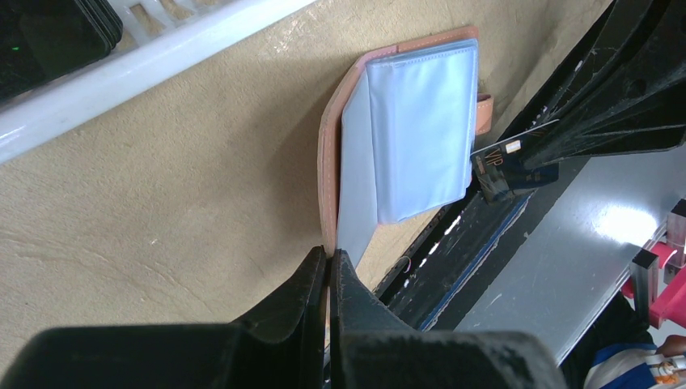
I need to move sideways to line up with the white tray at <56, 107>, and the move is 6.3 cm to the left.
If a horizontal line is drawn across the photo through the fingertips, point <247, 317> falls below it.
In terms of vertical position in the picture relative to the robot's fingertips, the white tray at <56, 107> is further up.
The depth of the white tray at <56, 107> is 8.3 cm.
